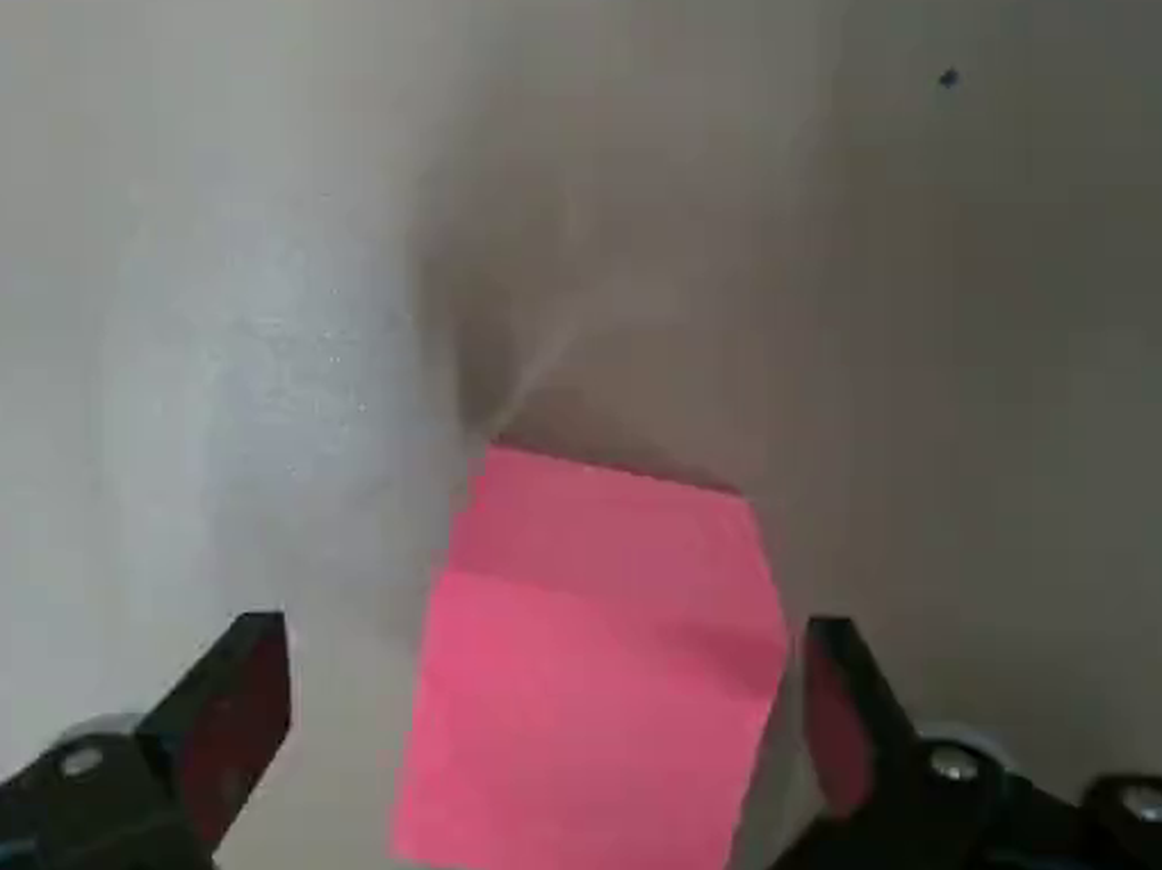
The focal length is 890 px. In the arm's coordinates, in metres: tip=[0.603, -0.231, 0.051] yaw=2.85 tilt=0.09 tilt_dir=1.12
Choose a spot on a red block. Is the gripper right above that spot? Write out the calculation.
Red block: pixel (598, 661)
Where the gripper would land: (551, 629)
Error right in the image ≈ 0.010 m
Error up in the image ≈ 0.003 m
Image right, in the arm's axes = (cos(yaw), sin(yaw)) = (cos(2.85), sin(2.85)) = (-0.958, 0.287)
Image up, in the arm's axes = (-sin(yaw), cos(yaw)) = (-0.287, -0.958)
Move = error right * image right + error up * image up = 0.010 * (-0.958, 0.287) + 0.003 * (-0.287, -0.958) = (-0.010, 0.000) m
New position = tip + move = (0.603, -0.231) + (-0.010, 0.000) = (0.593, -0.231) m
Distance to move = sqrt((-0.010)^2 + 0.000^2) = 0.010 m
Lined up (within 0.02 m)? 0.010 < 0.02, so yes
